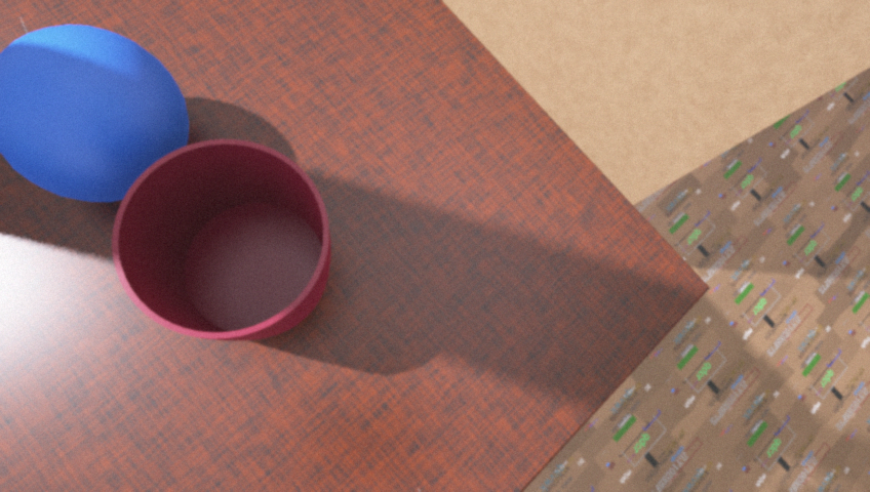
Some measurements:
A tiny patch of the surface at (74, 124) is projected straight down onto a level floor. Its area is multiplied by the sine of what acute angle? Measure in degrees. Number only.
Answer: 53
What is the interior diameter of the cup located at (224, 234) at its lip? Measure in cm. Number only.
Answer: 6.7
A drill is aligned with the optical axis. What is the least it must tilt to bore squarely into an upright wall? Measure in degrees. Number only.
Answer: 74
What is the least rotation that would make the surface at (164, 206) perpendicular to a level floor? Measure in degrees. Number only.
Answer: 2
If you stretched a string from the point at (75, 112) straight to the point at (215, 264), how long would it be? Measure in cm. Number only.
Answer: 8.1
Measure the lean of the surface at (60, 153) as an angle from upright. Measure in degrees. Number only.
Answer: 40
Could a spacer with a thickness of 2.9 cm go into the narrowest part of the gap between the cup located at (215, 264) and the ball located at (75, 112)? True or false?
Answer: false
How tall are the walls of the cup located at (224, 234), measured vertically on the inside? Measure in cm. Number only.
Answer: 5.9
